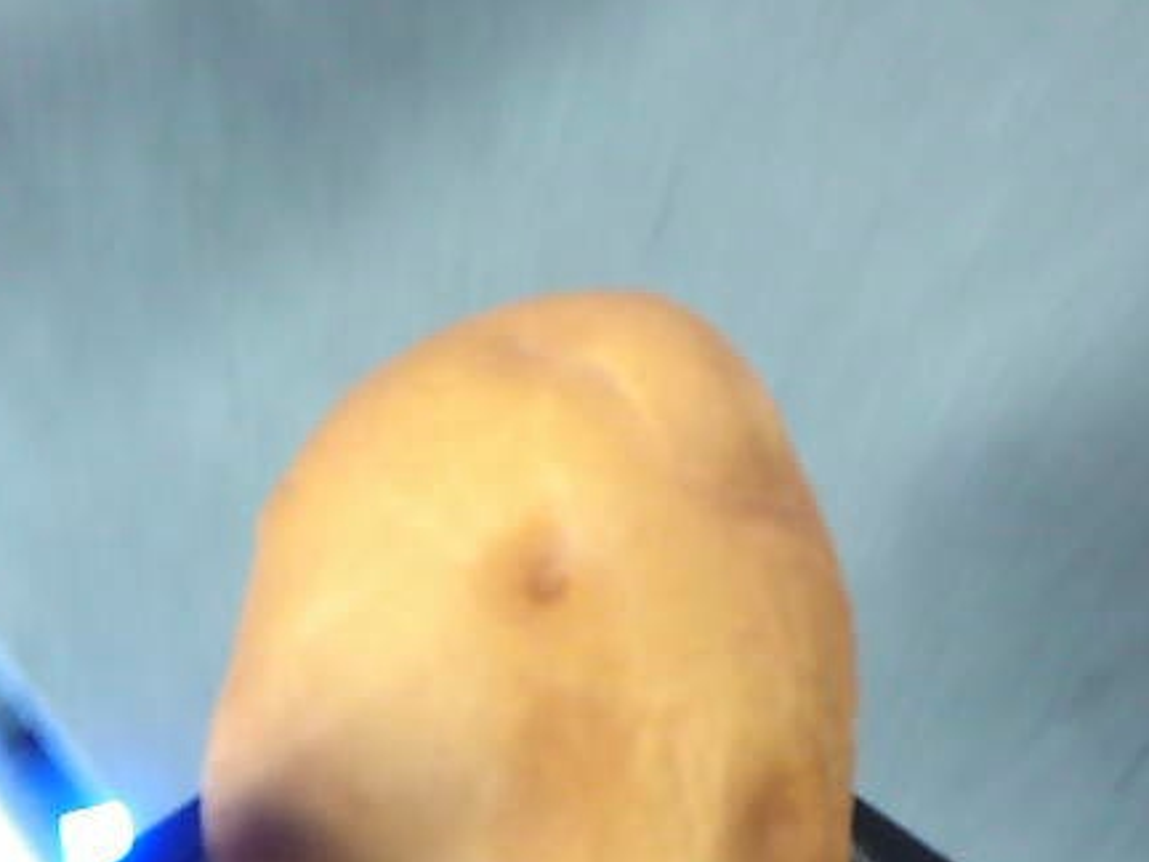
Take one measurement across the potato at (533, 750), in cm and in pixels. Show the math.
True size ≈ 5.4 cm
Opposite edges: (208, 750), (855, 750)
Size in the image = 855 - 208 = 647 px
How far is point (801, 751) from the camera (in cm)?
9.3
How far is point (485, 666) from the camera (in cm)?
8.8
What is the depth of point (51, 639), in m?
0.378
